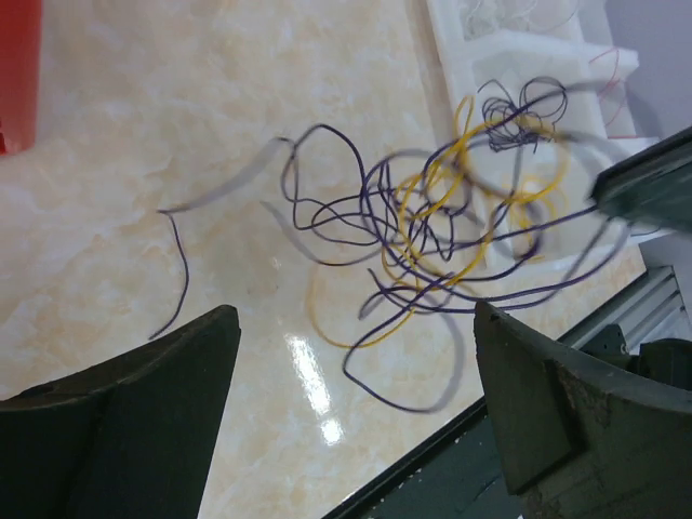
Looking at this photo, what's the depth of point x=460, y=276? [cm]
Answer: 46.0
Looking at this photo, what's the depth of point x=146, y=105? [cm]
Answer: 31.9
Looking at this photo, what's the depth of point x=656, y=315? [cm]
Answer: 65.9
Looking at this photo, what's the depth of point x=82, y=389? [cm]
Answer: 7.4
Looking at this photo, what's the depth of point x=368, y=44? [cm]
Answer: 43.7
